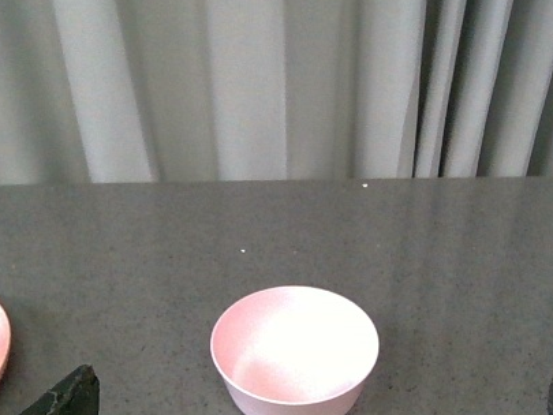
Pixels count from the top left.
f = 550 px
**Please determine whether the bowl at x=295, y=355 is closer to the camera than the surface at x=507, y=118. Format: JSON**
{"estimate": true}

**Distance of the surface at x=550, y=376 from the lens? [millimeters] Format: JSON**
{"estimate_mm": 412}

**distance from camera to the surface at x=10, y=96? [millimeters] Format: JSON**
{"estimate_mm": 700}

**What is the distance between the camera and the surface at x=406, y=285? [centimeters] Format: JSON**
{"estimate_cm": 52.3}

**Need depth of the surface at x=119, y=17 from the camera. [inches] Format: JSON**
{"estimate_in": 25.6}

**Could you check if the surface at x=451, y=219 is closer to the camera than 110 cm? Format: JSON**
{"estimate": true}

